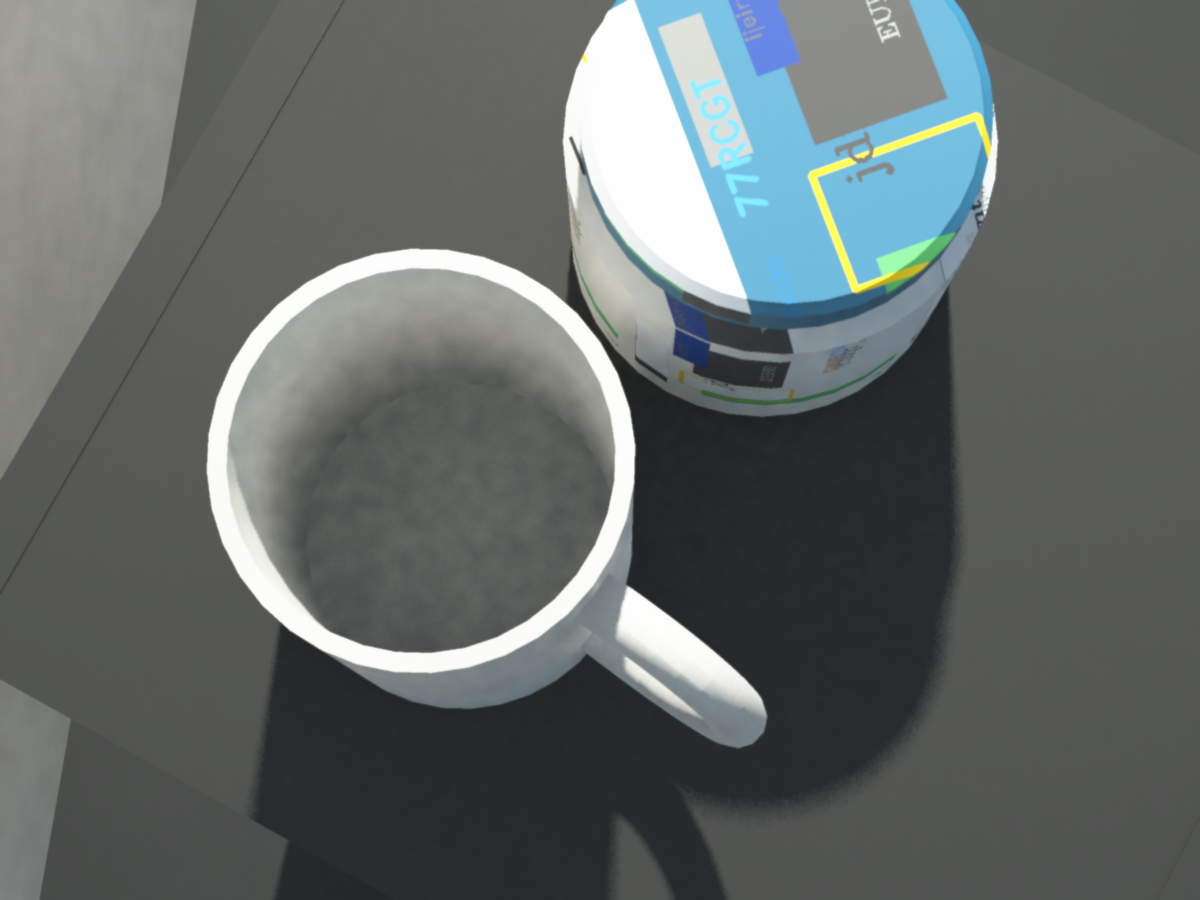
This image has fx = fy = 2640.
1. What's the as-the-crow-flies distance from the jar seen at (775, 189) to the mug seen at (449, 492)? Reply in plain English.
As the crow flies, the jar seen at (775, 189) to the mug seen at (449, 492) is 11.7 centimetres.
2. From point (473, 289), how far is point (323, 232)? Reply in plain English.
Straight-line distance, point (473, 289) to point (323, 232): 11.3 centimetres.
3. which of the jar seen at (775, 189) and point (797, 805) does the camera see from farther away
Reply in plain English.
Between point (797, 805) and the jar seen at (775, 189), the one that lies farther from the camera is point (797, 805).
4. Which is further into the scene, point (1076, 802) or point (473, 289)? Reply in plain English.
Looking at point (1076, 802) and point (473, 289), the one further back is point (1076, 802).
